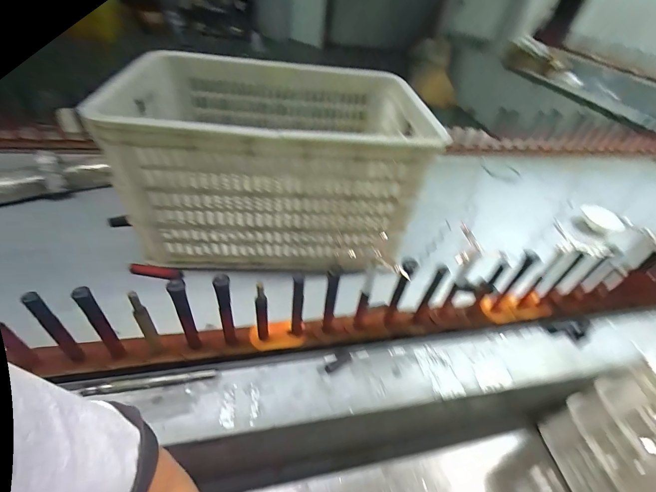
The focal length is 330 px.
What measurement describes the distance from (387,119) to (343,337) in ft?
1.962

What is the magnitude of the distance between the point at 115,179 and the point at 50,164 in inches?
11.93

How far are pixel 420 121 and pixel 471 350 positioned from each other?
52.4 centimetres

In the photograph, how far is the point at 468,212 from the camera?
116.1cm

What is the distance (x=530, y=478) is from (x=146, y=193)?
2.722ft

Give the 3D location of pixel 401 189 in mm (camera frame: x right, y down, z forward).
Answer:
(127, -98, 564)

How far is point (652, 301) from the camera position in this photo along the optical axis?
0.672 m

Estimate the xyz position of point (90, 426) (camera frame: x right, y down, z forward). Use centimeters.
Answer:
(-16.8, 12.8, 23.0)

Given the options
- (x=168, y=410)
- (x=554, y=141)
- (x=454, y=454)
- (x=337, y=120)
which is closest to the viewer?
(x=168, y=410)

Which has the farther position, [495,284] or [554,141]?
[554,141]

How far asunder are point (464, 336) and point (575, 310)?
0.259 meters

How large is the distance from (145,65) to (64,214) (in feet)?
1.154

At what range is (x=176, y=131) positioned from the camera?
0.437 metres

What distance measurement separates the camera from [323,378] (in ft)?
1.633

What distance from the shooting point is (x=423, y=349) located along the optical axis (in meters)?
0.555

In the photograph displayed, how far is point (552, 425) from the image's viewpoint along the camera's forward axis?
2.067ft

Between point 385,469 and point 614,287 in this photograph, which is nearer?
point 385,469

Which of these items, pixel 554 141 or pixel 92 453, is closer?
pixel 92 453

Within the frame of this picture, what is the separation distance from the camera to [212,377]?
1.571 feet

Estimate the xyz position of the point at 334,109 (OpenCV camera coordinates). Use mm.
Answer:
(17, -348, 830)

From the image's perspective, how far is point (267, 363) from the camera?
0.501m

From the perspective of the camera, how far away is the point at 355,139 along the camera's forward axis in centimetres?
46.6

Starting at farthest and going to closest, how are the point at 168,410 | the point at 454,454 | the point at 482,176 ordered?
the point at 482,176, the point at 454,454, the point at 168,410
